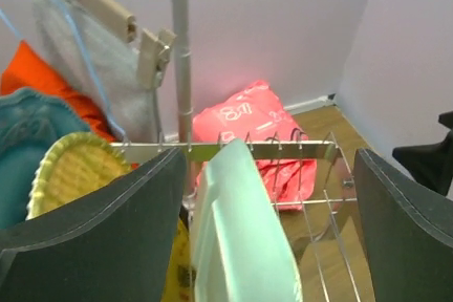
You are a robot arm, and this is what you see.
Centering the tool tip on the yellow patterned plate located at (x=81, y=163) calls for a sideways translation of 5.8 inches left.
The along-axis distance from the fingertips to the yellow patterned plate located at (x=81, y=163) works out to 3.3 inches.
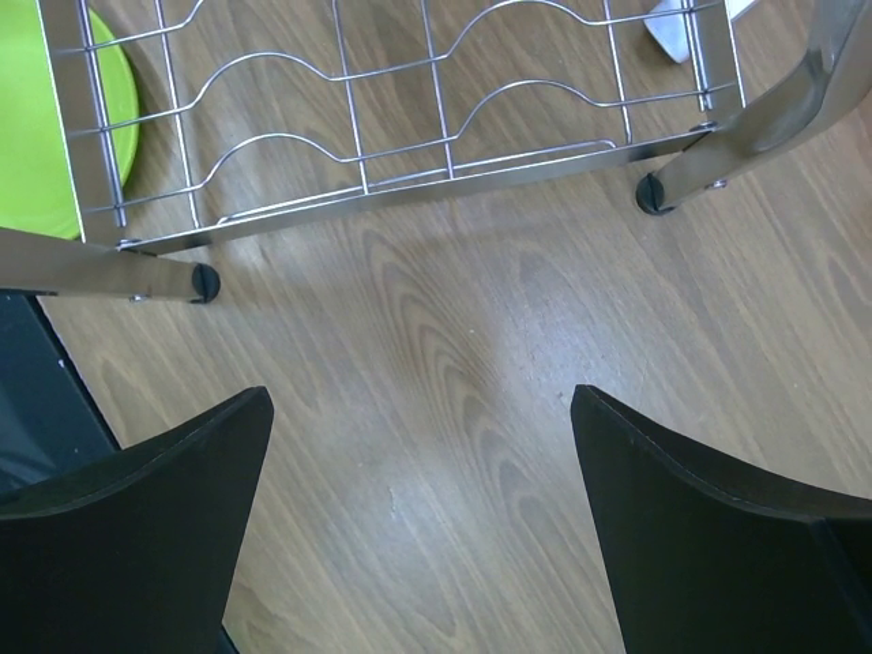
Centering the tool tip on the dish rack located at (x=733, y=136) calls for a sideways translation of 4.5 inches right.
The along-axis distance from the fingertips to the dish rack located at (x=733, y=136) works out to 3.9 inches.
